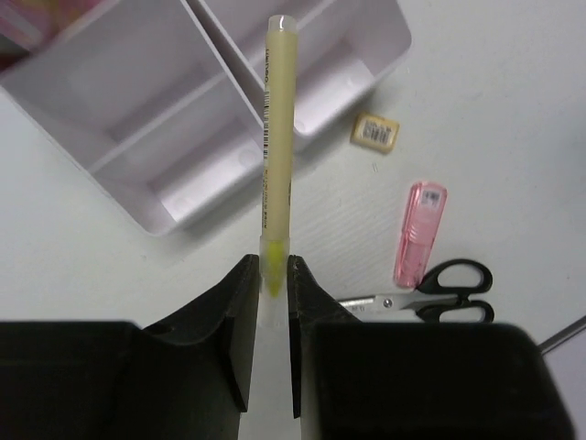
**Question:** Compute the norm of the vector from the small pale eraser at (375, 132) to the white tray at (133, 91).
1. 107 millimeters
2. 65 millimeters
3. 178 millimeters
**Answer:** 3.

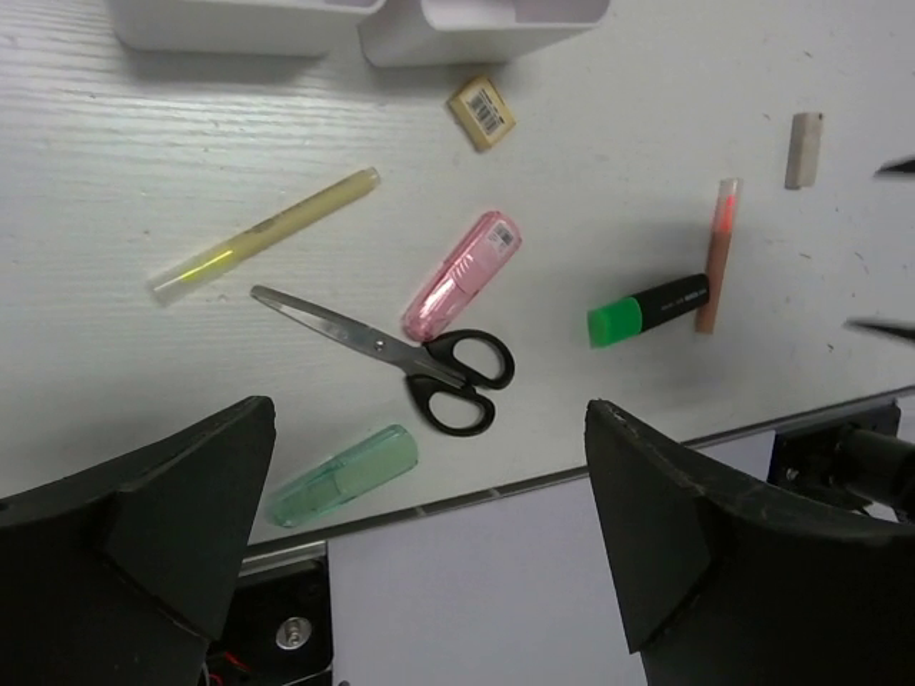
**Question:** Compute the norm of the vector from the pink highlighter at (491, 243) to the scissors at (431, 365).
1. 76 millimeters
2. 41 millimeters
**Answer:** 1.

